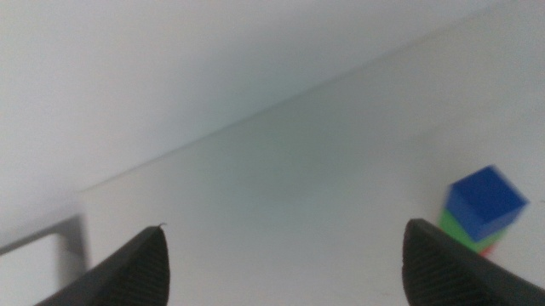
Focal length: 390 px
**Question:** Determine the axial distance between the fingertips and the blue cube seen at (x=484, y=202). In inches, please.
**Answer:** Roughly 8.8 in.

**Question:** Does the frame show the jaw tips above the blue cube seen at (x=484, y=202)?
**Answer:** No.

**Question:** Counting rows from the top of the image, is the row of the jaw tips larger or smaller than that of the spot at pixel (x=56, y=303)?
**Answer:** Smaller.

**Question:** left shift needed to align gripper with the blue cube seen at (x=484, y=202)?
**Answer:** No.

